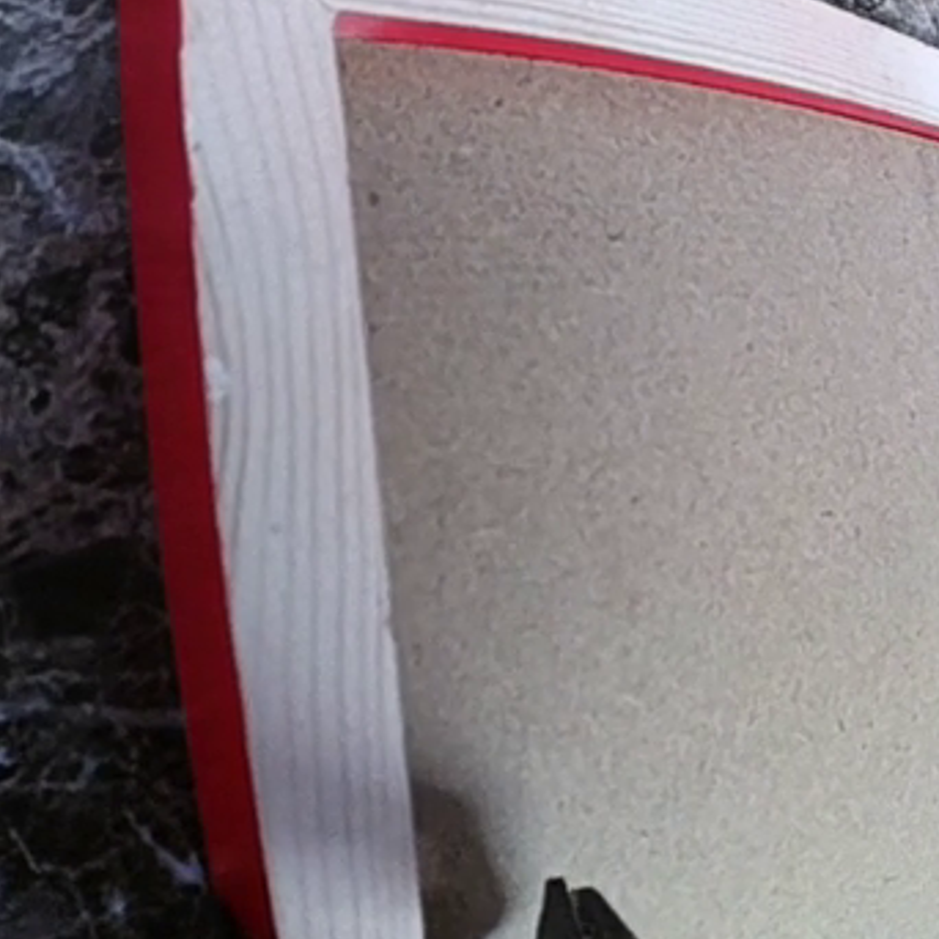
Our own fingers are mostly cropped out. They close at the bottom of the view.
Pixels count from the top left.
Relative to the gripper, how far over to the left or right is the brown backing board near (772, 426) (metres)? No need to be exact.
Probably 0.06m right.
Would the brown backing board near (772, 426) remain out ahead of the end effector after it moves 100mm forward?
no
